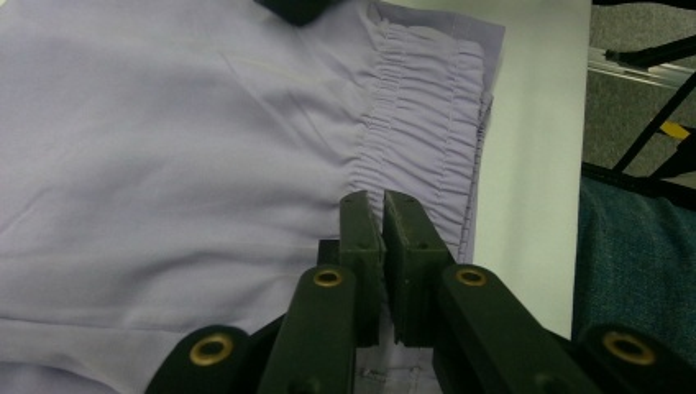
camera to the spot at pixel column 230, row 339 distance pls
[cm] Approximately 5.9 cm
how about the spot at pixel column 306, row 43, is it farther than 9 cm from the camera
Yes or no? Yes
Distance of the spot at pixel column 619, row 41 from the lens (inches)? Approximately 44.6 in
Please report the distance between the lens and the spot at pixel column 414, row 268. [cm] Approximately 7.6 cm
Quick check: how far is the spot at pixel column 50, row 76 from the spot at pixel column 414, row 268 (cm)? Approximately 16.7 cm
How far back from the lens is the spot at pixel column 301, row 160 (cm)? Approximately 13.0 cm
